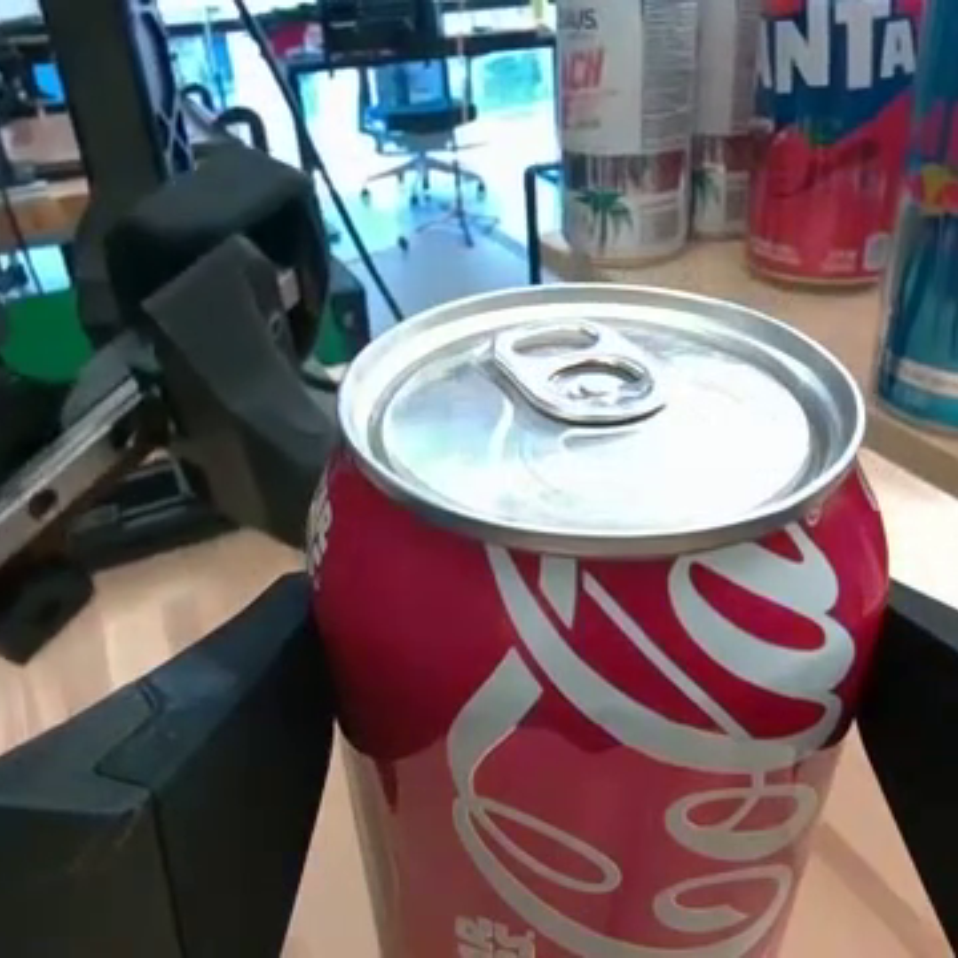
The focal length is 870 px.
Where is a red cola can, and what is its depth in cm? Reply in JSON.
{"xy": [600, 536], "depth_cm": 7.6}
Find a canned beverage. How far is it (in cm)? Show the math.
Position in the image: (624, 41)
Edges: (560, 133), (690, 133)
Apparent size = 690 - 560 = 130 px
Physical size: about 5.5 cm
Distance = focal length * physical size / apparent size = 870 * 5.5 / 130 = 36.8 cm
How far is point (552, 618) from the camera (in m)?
0.078
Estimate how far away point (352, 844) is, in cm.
30.8
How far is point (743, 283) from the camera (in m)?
0.359
